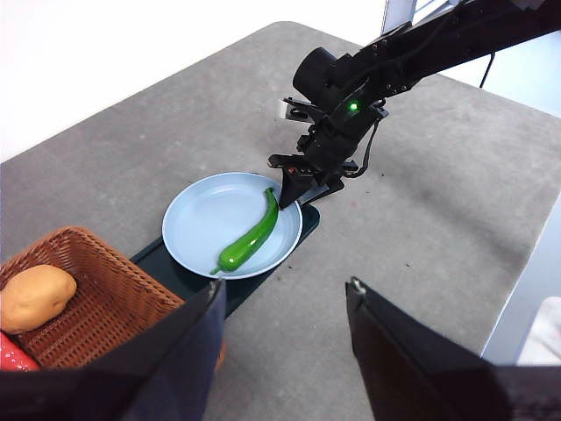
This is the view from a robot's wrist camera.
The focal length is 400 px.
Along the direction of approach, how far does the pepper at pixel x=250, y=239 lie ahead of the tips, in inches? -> About 15.5 inches.
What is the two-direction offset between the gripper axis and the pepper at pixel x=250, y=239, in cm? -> Left: 5.2 centimeters, then down: 16.2 centimeters.
